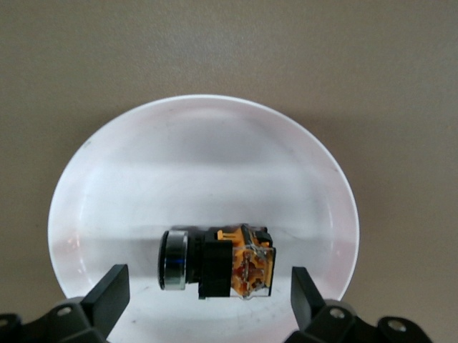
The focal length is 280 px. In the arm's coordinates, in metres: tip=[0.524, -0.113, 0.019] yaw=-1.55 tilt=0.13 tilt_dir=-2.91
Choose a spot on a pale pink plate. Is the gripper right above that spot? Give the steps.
Pale pink plate: pixel (201, 157)
Going straight down, the gripper lands at: (212, 273)
Error right in the picture: about -0.005 m
Error up in the picture: about 0.066 m
Picture right, in the arm's axes = (cos(yaw), sin(yaw)) = (cos(-1.55), sin(-1.55)) = (0.021, -1.000)
Picture up, in the arm's axes = (-sin(yaw), cos(yaw)) = (1.000, 0.021)
Move = error right * picture right + error up * picture up = -0.005 * (0.021, -1.000) + 0.066 * (1.000, 0.021) = (0.066, 0.006) m
New position = tip + move = (0.524, -0.113) + (0.066, 0.006) = (0.590, -0.107) m
Distance to move = sqrt(0.066^2 + 0.006^2) = 0.066 m
Lined up (within 0.02 m)? 0.066 >= 0.02, so no
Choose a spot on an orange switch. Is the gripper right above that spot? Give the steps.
Orange switch: pixel (218, 261)
Going straight down, the gripper lands at: (212, 273)
Error right in the picture: about 0.004 m
Error up in the picture: about 0.012 m
Picture right, in the arm's axes = (cos(yaw), sin(yaw)) = (cos(-1.55), sin(-1.55)) = (0.021, -1.000)
Picture up, in the arm's axes = (-sin(yaw), cos(yaw)) = (1.000, 0.021)
Move = error right * picture right + error up * picture up = 0.004 * (0.021, -1.000) + 0.012 * (1.000, 0.021) = (0.012, -0.004) m
New position = tip + move = (0.524, -0.113) + (0.012, -0.004) = (0.536, -0.117) m
Distance to move = sqrt(0.012^2 + (-0.004)^2) = 0.013 m
Lined up (within 0.02 m)? 0.013 < 0.02, so yes
